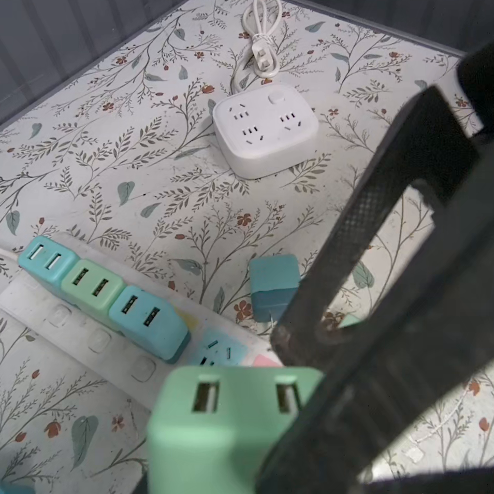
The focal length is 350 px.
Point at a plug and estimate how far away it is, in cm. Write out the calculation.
Location: (142, 314)
Endpoints: (137, 343), (165, 300)
Size in pixels = sqrt((165 - 137)^2 + (343 - 300)^2) = 51 px
Real size: about 3.0 cm
Depth = focal length * real size / size in pixels = 350 * 3.0 / 51 = 20.6 cm
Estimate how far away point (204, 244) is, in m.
0.332
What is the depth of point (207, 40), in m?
0.492
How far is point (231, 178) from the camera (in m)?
0.368
